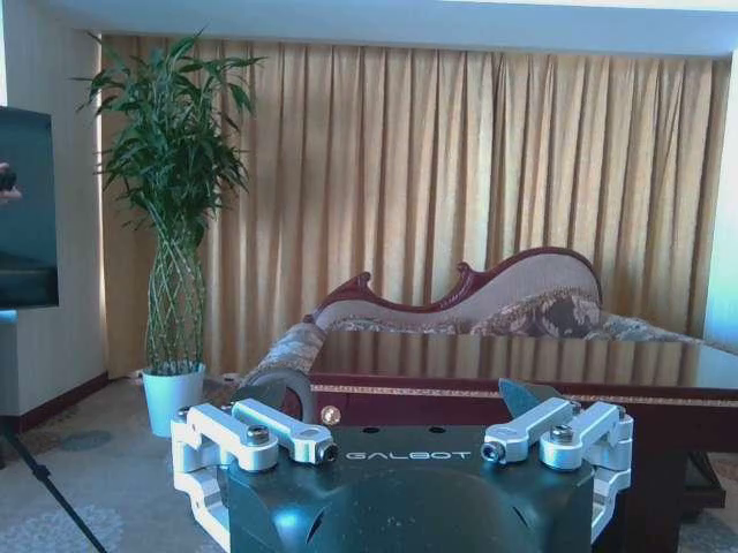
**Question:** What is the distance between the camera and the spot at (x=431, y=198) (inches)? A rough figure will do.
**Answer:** Roughly 122in.

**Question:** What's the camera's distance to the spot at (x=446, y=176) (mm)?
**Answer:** Somewhere near 3047mm.

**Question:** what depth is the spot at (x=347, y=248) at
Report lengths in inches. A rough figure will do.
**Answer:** 123in from the camera.

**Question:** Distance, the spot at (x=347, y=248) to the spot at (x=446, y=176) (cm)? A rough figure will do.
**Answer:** About 82cm apart.

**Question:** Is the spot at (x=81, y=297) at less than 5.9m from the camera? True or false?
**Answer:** True.

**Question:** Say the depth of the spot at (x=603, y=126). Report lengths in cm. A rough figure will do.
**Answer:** Roughly 304cm from the viewpoint.

